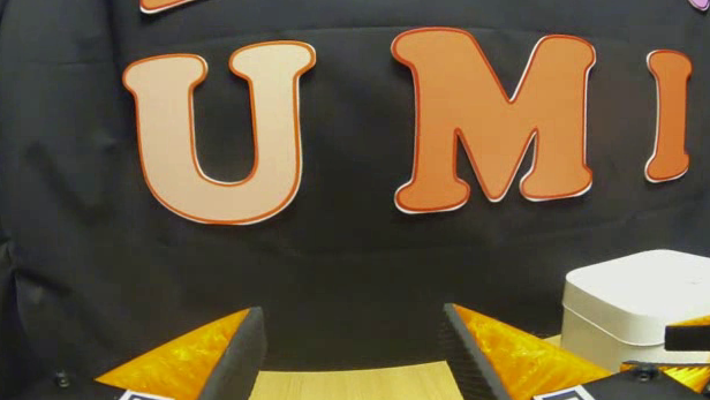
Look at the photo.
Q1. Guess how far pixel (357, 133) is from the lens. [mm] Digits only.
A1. 502

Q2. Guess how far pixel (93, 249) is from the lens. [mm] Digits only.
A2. 493

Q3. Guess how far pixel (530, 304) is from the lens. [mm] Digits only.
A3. 563

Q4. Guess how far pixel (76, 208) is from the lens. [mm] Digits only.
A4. 476

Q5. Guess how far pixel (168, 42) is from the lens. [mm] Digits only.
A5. 474

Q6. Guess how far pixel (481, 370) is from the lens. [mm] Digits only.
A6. 98

